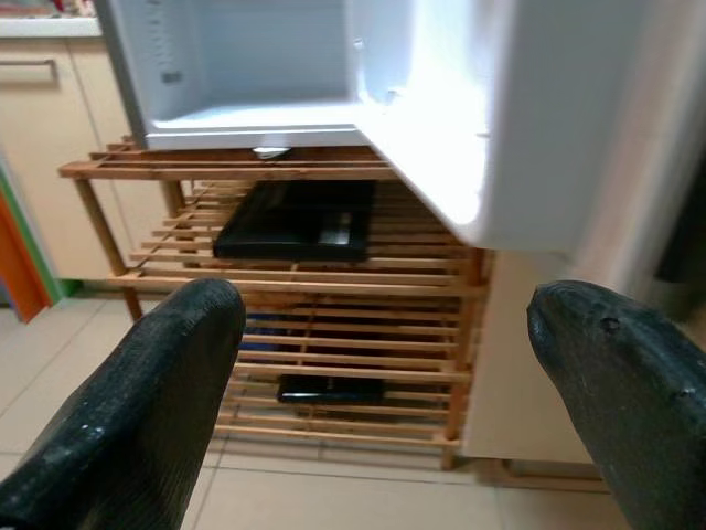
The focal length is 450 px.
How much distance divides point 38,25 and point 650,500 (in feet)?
4.30

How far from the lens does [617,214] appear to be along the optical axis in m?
0.21

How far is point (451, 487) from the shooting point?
864mm

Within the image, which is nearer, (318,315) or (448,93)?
(448,93)

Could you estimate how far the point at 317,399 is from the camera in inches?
35.83

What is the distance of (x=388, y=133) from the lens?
390 millimetres

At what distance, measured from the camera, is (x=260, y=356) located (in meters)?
0.83

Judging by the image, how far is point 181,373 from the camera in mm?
68

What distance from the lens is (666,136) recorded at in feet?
0.59

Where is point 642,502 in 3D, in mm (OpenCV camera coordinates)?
(44, 38, 69)

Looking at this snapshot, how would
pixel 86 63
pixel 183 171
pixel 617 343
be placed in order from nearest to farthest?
pixel 617 343 → pixel 183 171 → pixel 86 63

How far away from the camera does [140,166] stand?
0.62 meters

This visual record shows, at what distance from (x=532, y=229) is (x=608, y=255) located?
0.04 metres

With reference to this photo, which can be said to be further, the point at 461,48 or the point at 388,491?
the point at 388,491

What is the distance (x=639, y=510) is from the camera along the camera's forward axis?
0.07 meters

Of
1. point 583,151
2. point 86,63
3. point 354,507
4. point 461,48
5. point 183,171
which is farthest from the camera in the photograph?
point 86,63

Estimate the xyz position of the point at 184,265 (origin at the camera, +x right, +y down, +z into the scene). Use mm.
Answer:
(-295, 12, 782)

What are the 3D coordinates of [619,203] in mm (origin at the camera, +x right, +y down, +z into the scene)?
(125, -26, 212)

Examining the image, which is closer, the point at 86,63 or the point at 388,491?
the point at 388,491

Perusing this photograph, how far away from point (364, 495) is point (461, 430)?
226mm

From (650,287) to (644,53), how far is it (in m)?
0.11

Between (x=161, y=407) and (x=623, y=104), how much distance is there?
213mm

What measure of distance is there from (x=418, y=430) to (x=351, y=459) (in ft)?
0.52
